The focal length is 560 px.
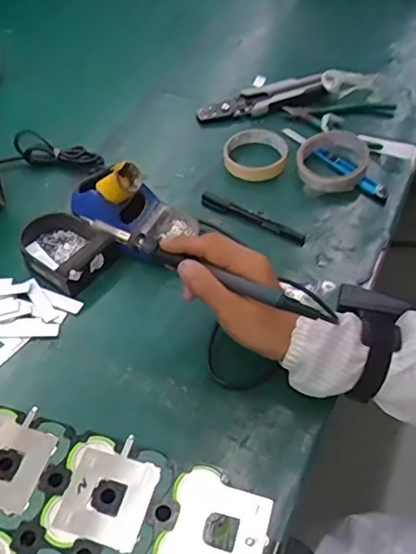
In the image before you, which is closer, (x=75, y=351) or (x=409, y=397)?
(x=409, y=397)

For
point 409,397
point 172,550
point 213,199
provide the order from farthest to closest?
point 213,199 → point 409,397 → point 172,550

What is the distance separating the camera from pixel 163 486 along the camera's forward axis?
32.7 centimetres

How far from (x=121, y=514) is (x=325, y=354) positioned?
22.7 cm

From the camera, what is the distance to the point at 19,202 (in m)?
0.684

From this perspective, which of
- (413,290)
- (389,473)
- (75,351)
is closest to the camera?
(75,351)

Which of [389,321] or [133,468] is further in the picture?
[389,321]

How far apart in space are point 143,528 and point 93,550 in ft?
0.095

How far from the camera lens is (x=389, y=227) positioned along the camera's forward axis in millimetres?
639

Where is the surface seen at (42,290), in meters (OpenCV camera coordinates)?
(-0.177, 0.014, 0.591)

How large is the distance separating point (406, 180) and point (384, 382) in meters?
0.309

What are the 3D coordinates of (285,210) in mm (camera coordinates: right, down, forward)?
(90, -78, 649)

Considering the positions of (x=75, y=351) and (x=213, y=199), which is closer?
(x=75, y=351)

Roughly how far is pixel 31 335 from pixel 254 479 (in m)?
0.262

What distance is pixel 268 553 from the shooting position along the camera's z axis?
1.399 ft

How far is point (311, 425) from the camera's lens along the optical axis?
492mm

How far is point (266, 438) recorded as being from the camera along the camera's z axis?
1.598ft

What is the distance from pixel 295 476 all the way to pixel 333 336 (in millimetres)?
121

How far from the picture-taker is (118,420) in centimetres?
50.6

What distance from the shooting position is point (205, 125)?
2.510 ft

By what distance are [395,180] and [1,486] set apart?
56.0 centimetres

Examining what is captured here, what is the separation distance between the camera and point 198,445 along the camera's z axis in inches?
19.19

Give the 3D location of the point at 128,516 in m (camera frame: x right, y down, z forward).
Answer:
(-0.046, 0.138, 0.317)
